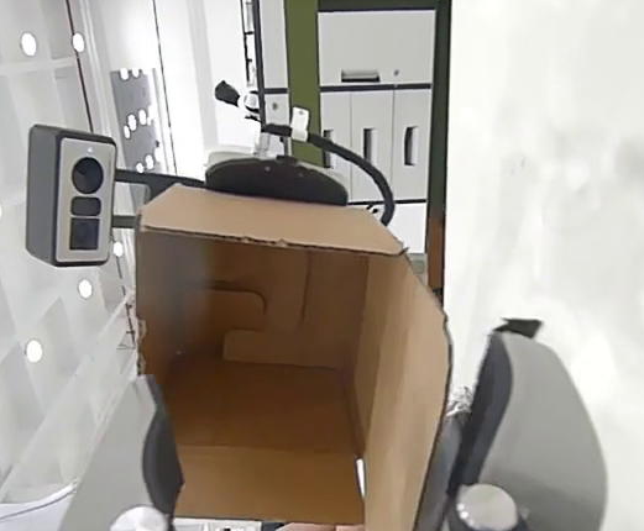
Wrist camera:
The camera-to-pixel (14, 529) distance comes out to 52.6 cm.
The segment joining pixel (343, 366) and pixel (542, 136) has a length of 23.5 cm.
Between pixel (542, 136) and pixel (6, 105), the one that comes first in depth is pixel (542, 136).
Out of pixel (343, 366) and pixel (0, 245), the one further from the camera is pixel (0, 245).
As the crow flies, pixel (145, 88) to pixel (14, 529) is 502.7 cm.
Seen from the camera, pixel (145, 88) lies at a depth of 512.5 cm.
